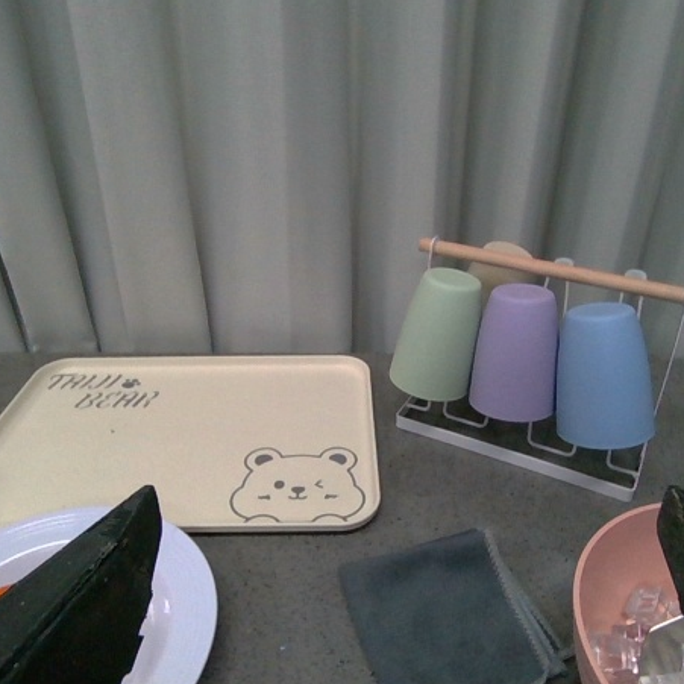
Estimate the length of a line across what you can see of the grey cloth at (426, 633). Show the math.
True size ~ 11.9 cm
Endpoints: (366, 654), (528, 600)
Apparent size = sqrt((528 - 366)**2 + (654 - 600)**2) = 171 px
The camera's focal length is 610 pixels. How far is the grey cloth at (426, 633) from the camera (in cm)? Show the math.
Distance = focal length * true size / apparent size = 610 * 11.9 / 171 = 42.5 cm
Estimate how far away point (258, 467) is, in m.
0.566
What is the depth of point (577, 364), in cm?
49.2
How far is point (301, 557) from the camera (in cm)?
47.5
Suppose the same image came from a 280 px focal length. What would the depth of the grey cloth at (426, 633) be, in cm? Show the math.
Distance = focal length * true size / apparent size = 280 * 11.9 / 171 = 19.5 cm
